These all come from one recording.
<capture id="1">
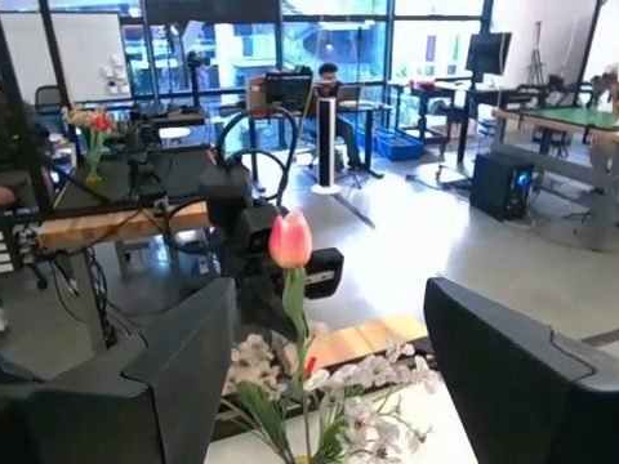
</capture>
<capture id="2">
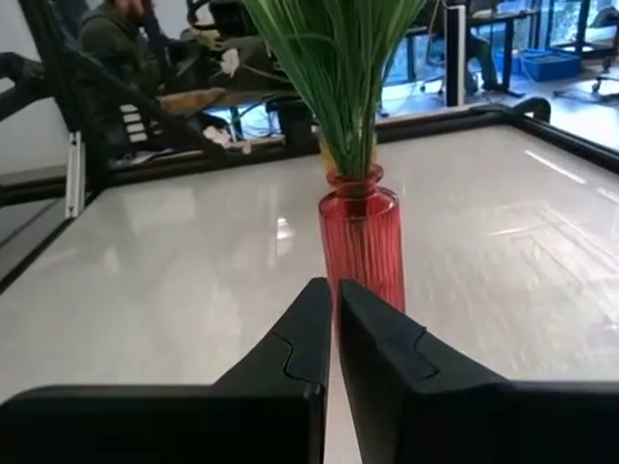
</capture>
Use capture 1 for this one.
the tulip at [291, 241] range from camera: 0.3 m
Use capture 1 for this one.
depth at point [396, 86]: 5.4 m
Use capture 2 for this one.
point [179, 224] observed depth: 0.6 m
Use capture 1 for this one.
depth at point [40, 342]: 2.2 m
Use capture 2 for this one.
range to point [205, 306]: 0.4 m
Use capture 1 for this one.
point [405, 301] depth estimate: 2.6 m
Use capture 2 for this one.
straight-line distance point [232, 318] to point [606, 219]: 0.4 m
